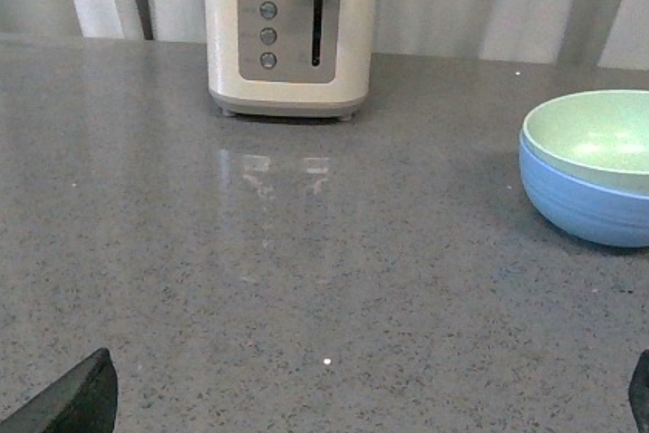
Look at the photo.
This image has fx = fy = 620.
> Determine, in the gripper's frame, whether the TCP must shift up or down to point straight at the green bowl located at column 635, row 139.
Down.
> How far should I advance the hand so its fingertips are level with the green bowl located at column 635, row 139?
Around 14.1 in.
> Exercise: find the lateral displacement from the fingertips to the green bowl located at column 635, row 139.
Right 9.3 in.
